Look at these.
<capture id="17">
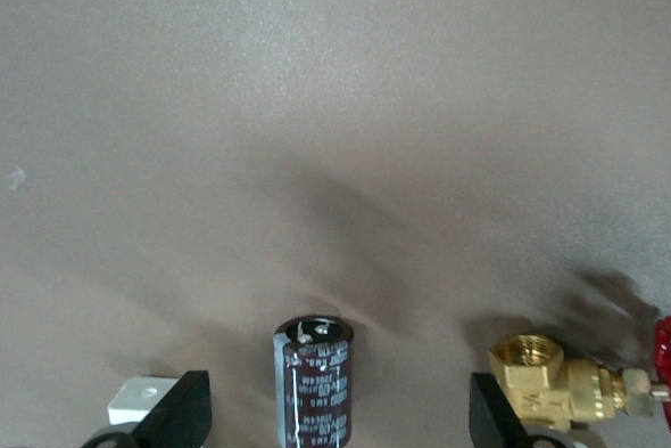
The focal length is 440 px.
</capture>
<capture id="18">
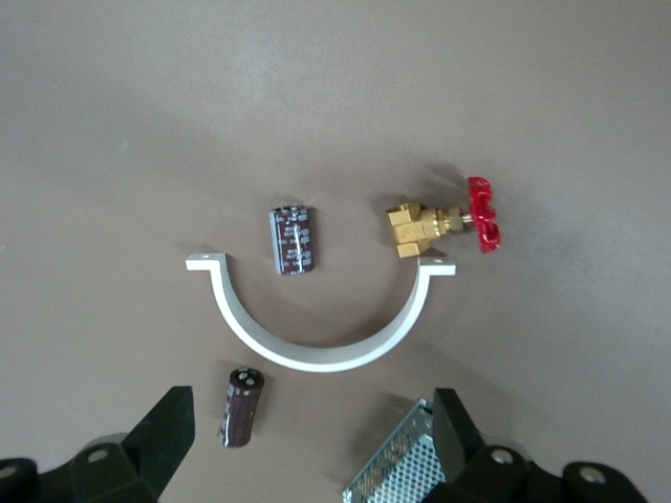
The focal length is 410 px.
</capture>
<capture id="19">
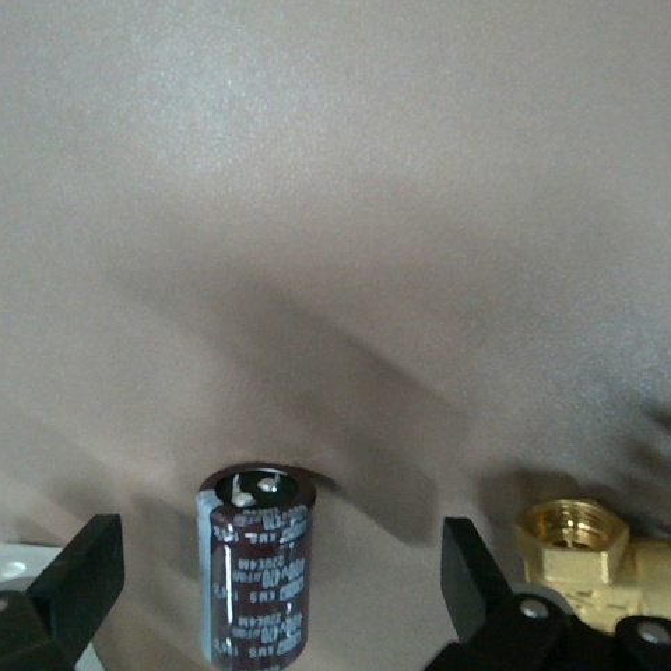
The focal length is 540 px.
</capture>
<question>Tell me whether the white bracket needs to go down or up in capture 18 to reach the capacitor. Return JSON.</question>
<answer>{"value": "up"}</answer>
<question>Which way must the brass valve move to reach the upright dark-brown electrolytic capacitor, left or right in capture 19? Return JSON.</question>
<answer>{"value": "left"}</answer>
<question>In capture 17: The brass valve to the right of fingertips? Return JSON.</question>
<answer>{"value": true}</answer>
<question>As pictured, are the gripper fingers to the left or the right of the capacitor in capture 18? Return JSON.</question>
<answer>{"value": "right"}</answer>
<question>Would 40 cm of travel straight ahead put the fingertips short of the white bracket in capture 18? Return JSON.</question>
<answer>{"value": false}</answer>
